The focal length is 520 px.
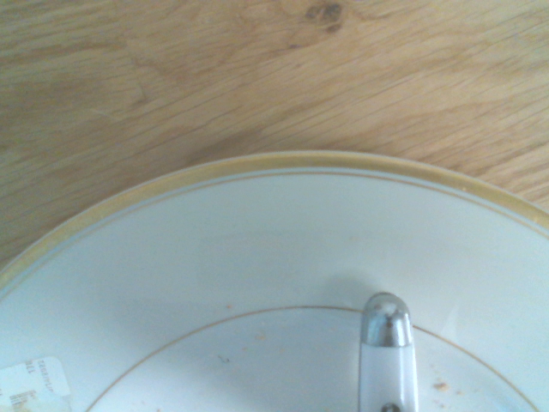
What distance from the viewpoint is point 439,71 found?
0.177 meters

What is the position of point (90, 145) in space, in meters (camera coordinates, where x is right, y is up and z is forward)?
(-0.062, 0.021, 0.176)

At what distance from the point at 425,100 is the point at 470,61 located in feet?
0.065

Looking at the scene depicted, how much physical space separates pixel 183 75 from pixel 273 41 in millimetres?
32

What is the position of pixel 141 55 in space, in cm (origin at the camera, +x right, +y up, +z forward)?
(-4.4, 5.1, 17.5)

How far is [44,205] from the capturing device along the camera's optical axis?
0.176 m

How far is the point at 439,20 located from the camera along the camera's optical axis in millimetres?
176

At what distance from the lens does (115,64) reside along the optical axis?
0.175m

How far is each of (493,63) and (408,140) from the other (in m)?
0.038

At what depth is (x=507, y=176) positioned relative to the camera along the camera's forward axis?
17.8cm

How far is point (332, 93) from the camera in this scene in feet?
0.578

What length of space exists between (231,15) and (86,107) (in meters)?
0.058

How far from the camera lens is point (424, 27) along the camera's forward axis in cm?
17.6

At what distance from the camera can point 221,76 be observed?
0.176 metres

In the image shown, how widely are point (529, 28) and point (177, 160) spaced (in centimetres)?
12.7

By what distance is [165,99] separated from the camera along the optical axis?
0.176 m

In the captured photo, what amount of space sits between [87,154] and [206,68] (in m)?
0.050

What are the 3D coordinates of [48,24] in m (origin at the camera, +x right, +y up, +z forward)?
(-0.075, 0.061, 0.175)
